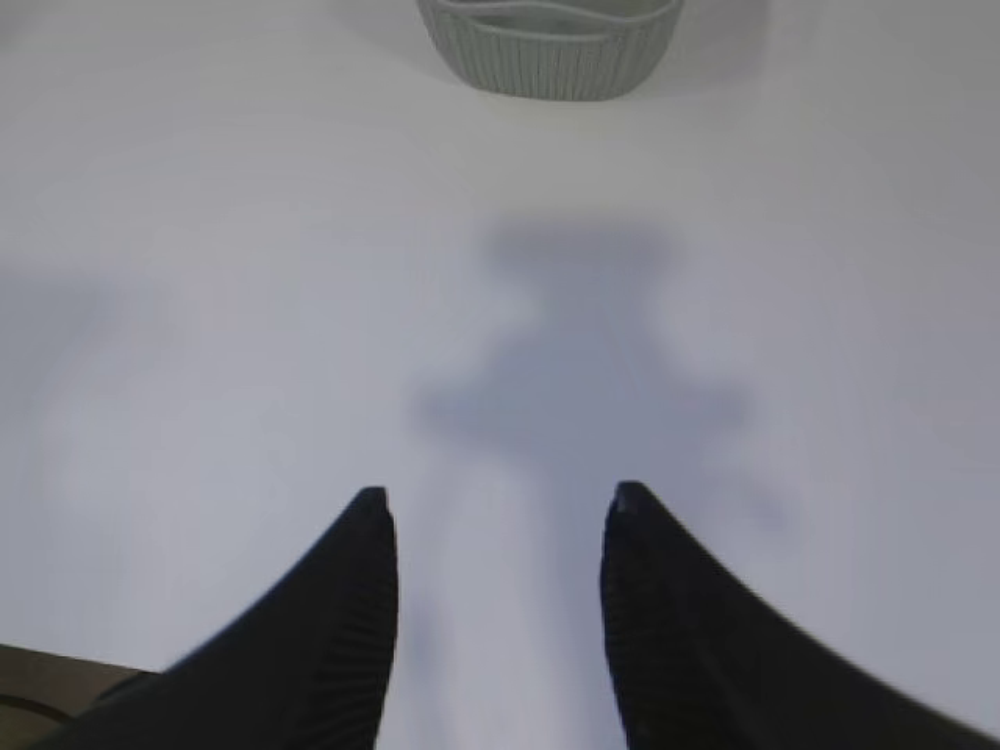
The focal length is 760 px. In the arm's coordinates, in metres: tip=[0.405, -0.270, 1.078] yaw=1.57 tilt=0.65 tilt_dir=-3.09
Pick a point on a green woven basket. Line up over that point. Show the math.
Green woven basket: at (571, 50)
Spot straight below the gripper: (508, 514)
Offset right in the image ≈ 0.037 m
Offset up in the image ≈ 0.241 m
Image right, in the arm's axes = (cos(yaw), sin(yaw)) = (cos(1.57), sin(1.57)) = (0.001, 1.000)
Image up, in the arm's axes = (-sin(yaw), cos(yaw)) = (-1.000, 0.001)
Move = offset right × image right + offset up × image up = 0.037 × (0.001, 1.000) + 0.241 × (-1.000, 0.001) = (-0.241, 0.037) m
Goal = tip + move = (0.405, -0.270) + (-0.241, 0.037) = (0.164, -0.233) m
Length of the move = √((-0.241)² + 0.037²) = 0.244 m
Lined up already (within 0.02 m)? 0.244 ≥ 0.02, so no
